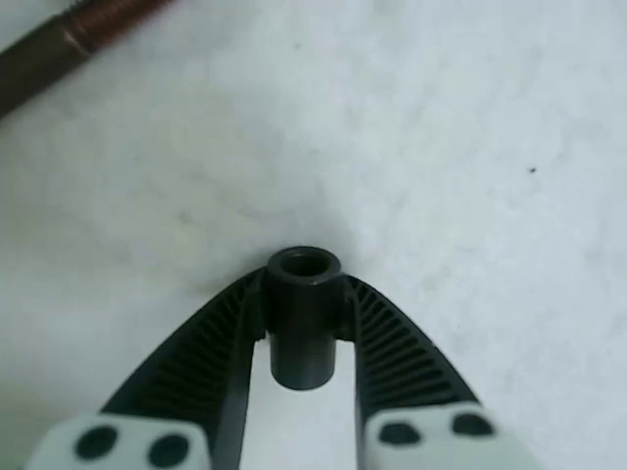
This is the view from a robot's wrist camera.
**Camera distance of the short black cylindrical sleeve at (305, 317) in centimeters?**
11.8 centimetres

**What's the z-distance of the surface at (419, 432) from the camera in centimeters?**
7.5 centimetres

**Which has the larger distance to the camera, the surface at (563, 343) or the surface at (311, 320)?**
the surface at (563, 343)

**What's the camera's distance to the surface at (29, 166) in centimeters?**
11.4 centimetres

